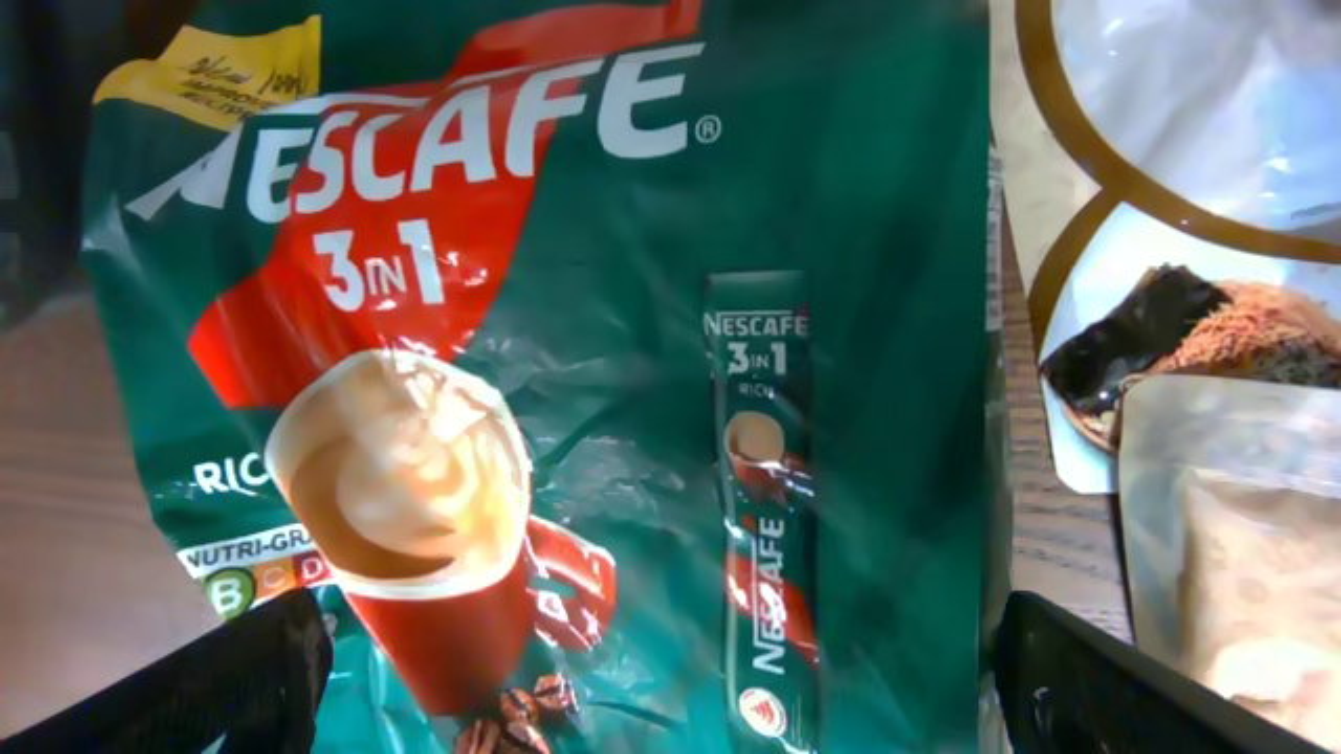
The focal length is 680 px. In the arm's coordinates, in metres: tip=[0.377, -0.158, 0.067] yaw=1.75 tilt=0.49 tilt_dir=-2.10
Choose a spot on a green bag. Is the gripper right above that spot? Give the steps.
Green bag: pixel (533, 254)
Spot straight below the gripper: (691, 590)
Error right in the image ≈ -0.026 m
Error up in the image ≈ 0.052 m
Image right, in the arm's axes = (cos(yaw), sin(yaw)) = (cos(1.75), sin(1.75)) = (-0.178, 0.984)
Image up, in the arm's axes = (-sin(yaw), cos(yaw)) = (-0.984, -0.178)
Move = error right × image right + error up × image up = -0.026 × (-0.178, 0.984) + 0.052 × (-0.984, -0.178) = (-0.047, -0.035) m
Goal = tip + move = (0.377, -0.158) + (-0.047, -0.035) = (0.330, -0.193) m
Length of the move = √((-0.047)² + (-0.035)²) = 0.059 m
Lined up (within 0.02 m)? 0.059 ≥ 0.02, so no
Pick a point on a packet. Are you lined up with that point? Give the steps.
Packet: pixel (1230, 440)
Spot straight below the gripper: (691, 590)
Error right in the image ≈ 0.083 m
Error up in the image ≈ 0.021 m
Image right, in the arm's axes = (cos(yaw), sin(yaw)) = (cos(1.75), sin(1.75)) = (-0.178, 0.984)
Image up, in the arm's axes = (-sin(yaw), cos(yaw)) = (-0.984, -0.178)
Move = error right × image right + error up × image up = 0.083 × (-0.178, 0.984) + 0.021 × (-0.984, -0.178) = (-0.035, 0.078) m
Goal = tip + move = (0.377, -0.158) + (-0.035, 0.078) = (0.342, -0.080) m
Length of the move = √((-0.035)² + 0.078²) = 0.085 m
Lined up (within 0.02 m)? 0.085 ≥ 0.02, so no
